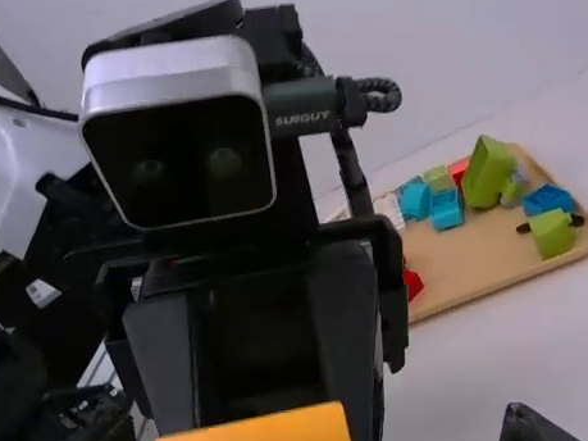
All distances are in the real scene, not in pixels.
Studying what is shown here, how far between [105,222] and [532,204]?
1.271 feet

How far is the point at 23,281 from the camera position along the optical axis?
3.487 ft

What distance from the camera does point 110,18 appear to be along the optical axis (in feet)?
2.391

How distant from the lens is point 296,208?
158 mm

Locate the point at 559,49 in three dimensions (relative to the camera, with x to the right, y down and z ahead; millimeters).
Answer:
(386, -249, 726)

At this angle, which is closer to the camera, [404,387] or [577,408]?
[577,408]

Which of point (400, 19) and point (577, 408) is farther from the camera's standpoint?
point (400, 19)

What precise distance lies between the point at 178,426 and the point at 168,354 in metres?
0.020

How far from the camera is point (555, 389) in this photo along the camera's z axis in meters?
0.327

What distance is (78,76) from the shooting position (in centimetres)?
76.5

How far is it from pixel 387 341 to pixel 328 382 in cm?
6.7

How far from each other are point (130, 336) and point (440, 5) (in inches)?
27.80

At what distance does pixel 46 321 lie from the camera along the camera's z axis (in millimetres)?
1081

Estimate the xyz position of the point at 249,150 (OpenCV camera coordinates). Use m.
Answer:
(-0.010, -0.016, 0.116)

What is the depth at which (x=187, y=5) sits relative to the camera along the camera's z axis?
0.721m

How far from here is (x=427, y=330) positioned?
1.443 feet

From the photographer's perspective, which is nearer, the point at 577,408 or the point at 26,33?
the point at 577,408

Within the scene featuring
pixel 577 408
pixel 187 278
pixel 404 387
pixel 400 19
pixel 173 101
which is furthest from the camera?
pixel 400 19

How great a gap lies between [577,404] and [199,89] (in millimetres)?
322

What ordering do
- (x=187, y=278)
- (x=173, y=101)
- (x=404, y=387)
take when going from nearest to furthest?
(x=173, y=101)
(x=187, y=278)
(x=404, y=387)

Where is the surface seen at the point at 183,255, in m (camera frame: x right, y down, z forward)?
(-0.035, 0.011, 0.163)

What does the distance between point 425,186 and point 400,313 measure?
0.435 m

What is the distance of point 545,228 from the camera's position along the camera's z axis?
1.387 ft
